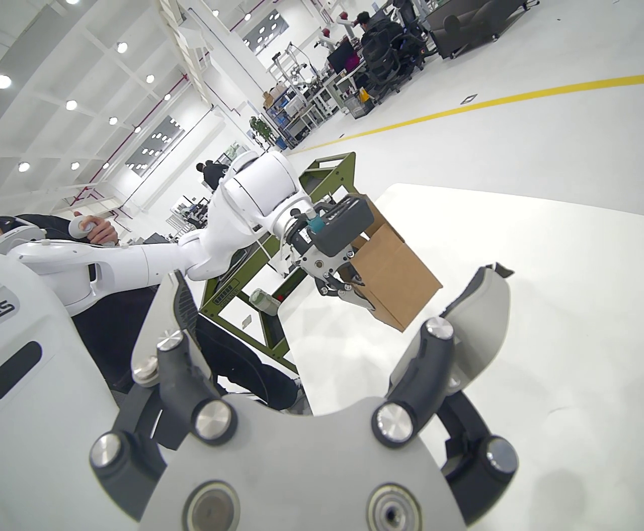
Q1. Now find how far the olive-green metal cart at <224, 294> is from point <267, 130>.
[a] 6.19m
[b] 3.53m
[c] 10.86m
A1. a

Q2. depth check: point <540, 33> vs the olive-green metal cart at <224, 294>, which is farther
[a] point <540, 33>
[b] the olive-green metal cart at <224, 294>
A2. a

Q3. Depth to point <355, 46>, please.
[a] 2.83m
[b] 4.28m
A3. b

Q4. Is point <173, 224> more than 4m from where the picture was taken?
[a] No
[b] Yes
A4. b

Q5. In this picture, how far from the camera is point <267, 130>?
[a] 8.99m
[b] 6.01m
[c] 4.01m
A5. b

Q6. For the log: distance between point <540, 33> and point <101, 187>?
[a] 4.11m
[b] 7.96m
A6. b

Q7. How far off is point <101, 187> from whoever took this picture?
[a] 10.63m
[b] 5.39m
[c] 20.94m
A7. b

